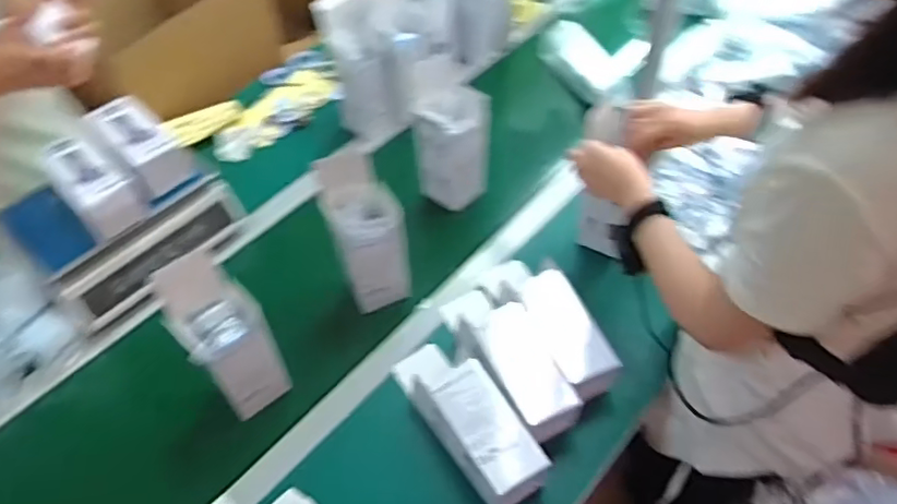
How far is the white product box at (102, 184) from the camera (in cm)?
94.2
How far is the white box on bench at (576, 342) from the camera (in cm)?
89.6
